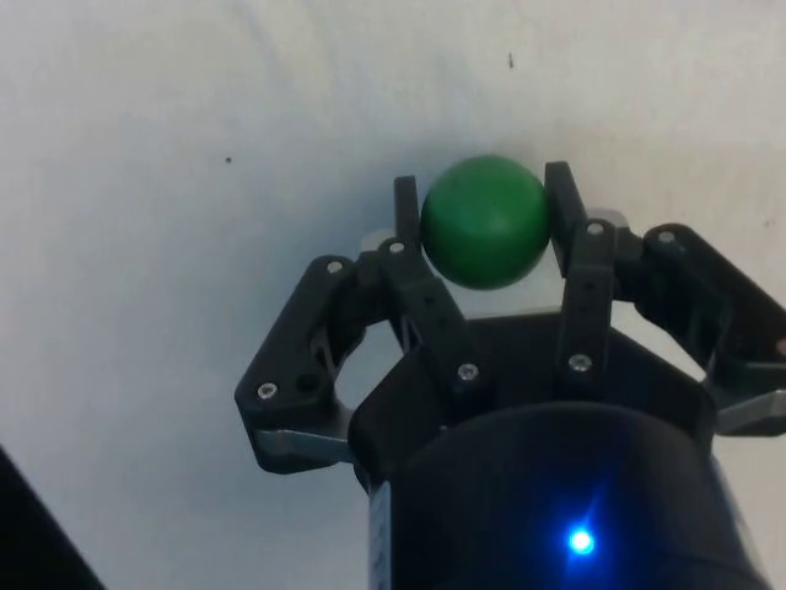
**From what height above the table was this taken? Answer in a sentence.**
It's 26.5 centimetres up.

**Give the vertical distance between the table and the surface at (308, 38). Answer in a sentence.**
Its height is 0.0 centimetres.

